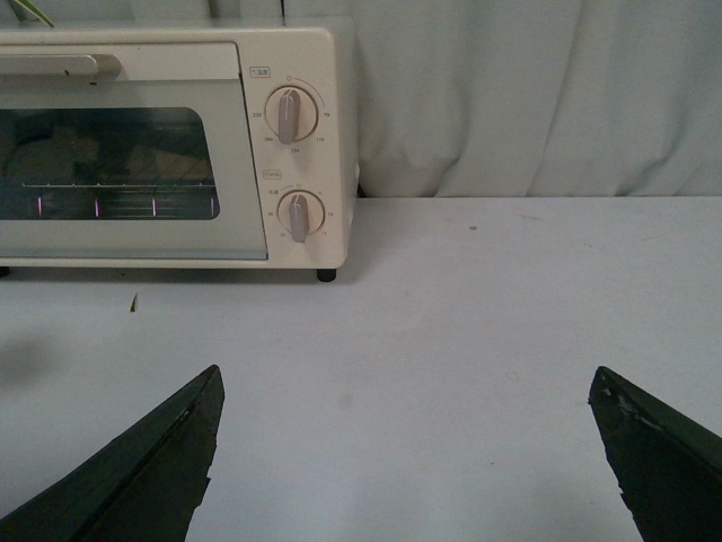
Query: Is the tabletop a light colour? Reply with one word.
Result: Yes
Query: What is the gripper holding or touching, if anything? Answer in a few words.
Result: Nothing, it is empty
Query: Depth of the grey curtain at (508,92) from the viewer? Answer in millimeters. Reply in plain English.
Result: The depth is 497mm.
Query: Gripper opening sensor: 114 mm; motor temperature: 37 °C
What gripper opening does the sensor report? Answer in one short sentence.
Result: The gripper opening is 114 mm.
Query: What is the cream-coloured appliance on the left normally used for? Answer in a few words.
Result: Baking or toasting food
